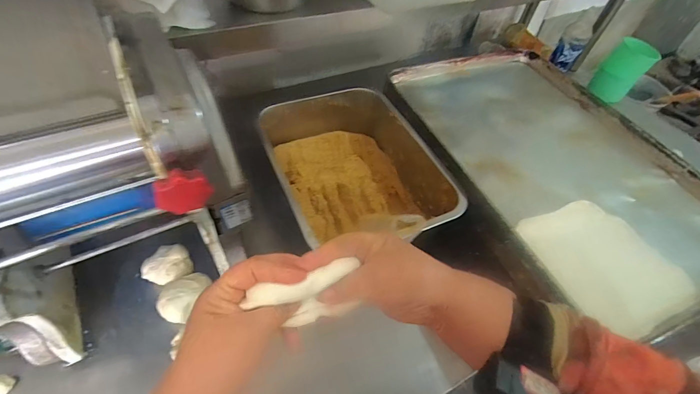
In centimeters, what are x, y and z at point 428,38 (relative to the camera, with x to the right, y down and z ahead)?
(24.9, -50.4, 108.0)

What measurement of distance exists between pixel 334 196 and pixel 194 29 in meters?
0.35

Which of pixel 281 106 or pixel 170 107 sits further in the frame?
pixel 281 106

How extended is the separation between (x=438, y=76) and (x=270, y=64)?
0.44 metres

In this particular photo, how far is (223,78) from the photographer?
0.85 metres

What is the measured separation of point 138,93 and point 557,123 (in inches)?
32.92

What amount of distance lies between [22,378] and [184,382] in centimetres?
42.3

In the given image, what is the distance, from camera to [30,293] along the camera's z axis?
40.3 centimetres

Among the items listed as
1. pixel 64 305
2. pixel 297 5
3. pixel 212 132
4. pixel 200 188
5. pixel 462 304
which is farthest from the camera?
pixel 297 5

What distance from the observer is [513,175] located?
580 mm

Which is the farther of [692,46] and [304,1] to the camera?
[692,46]

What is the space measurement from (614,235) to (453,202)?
226 millimetres

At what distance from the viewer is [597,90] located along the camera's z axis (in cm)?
100.2

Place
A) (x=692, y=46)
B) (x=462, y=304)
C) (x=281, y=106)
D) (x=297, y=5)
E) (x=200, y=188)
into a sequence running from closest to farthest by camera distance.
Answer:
(x=462, y=304) → (x=200, y=188) → (x=297, y=5) → (x=281, y=106) → (x=692, y=46)

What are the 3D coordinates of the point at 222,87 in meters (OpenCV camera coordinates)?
(-0.322, -0.276, 0.859)

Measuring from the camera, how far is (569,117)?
764 mm

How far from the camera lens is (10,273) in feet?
1.25

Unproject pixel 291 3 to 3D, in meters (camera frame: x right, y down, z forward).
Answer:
(-0.099, -0.326, 0.572)

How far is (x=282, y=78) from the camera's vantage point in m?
0.93

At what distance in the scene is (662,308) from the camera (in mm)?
441

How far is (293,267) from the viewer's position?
0.895ft

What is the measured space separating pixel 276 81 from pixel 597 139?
2.557 feet

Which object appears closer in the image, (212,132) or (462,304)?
(462,304)
